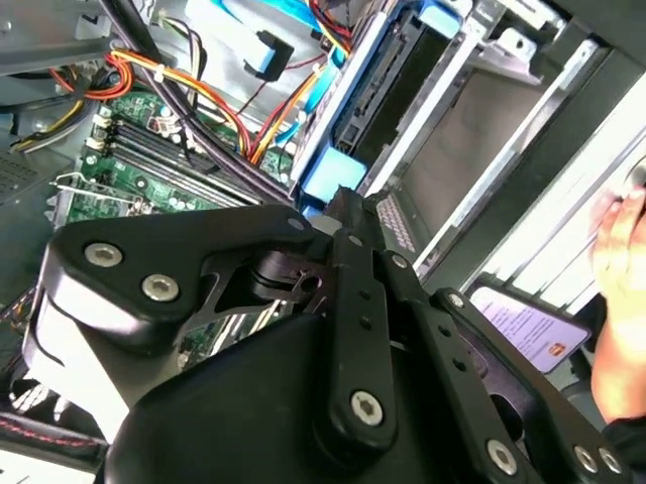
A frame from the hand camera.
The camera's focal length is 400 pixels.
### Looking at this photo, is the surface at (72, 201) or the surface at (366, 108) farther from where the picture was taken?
the surface at (72, 201)

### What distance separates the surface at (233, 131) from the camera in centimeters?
about 32 cm

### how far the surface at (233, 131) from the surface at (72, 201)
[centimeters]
about 16 cm

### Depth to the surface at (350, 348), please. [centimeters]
about 7 cm

